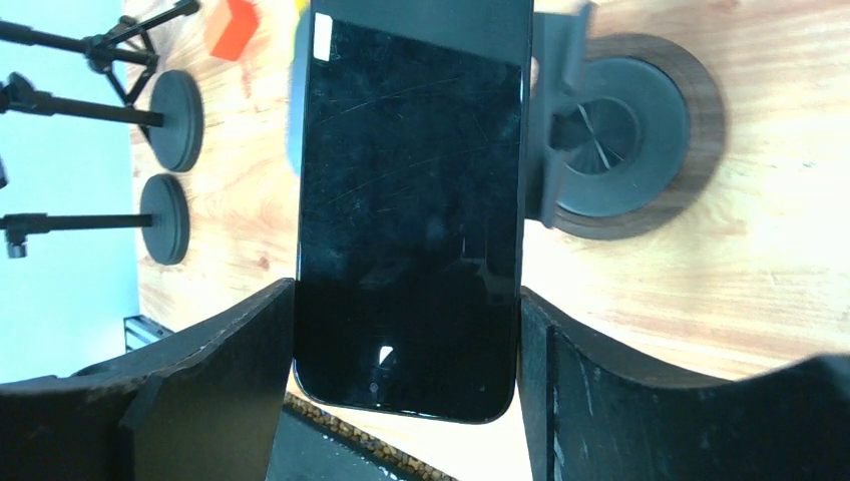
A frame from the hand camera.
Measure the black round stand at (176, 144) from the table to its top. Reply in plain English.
It stands 20 mm high.
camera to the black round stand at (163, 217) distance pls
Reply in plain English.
The camera is 501 mm from the black round stand at (163, 217).
